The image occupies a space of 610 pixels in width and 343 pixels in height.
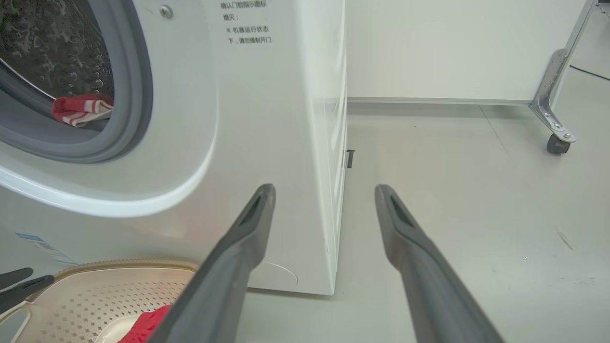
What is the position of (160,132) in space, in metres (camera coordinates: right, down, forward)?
(-0.131, -0.035, 0.234)

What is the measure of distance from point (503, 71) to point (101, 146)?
0.850 meters

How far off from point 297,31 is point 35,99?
37.2 centimetres

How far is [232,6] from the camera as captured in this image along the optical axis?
13.8 cm

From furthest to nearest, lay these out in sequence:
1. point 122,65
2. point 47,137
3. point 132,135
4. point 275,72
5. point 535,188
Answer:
point 535,188 → point 47,137 → point 132,135 → point 122,65 → point 275,72

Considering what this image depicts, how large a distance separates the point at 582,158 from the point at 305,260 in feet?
2.457

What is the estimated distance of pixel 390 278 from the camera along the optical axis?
42.9 centimetres

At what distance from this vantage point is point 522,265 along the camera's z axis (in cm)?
41.8

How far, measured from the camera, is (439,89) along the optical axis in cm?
70.2

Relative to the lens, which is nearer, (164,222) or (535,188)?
(164,222)

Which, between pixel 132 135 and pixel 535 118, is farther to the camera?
pixel 535 118

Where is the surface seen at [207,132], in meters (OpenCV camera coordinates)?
(-0.083, -0.034, 0.220)

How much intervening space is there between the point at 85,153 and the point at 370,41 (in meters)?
0.634

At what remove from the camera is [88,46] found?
1.529 ft

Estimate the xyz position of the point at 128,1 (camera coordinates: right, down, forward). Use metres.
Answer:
(-0.114, -0.110, 0.161)

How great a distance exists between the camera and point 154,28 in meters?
0.170

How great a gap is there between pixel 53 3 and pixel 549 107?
44.26 inches

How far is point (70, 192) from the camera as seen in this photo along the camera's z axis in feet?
1.075

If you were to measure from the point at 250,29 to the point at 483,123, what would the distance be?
80.5 centimetres

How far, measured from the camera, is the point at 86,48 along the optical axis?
1.520 ft

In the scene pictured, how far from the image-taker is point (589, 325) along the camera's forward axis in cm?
33.9

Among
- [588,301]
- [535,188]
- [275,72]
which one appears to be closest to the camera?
[275,72]

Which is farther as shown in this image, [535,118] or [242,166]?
[535,118]
